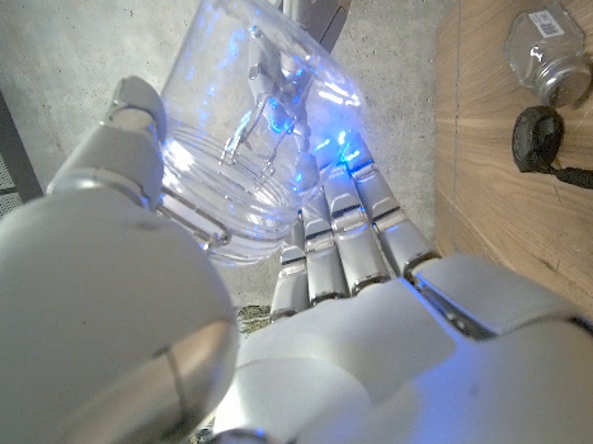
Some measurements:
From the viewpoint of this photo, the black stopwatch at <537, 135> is 26.7 cm away.
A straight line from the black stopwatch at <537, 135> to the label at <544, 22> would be 9.0 cm long.
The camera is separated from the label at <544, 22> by 24.2 cm.
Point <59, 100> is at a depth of 106.2 cm.
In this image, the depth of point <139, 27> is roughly 92.9 cm.
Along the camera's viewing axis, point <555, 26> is 23.6 cm out.
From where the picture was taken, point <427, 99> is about 80.1 cm away.
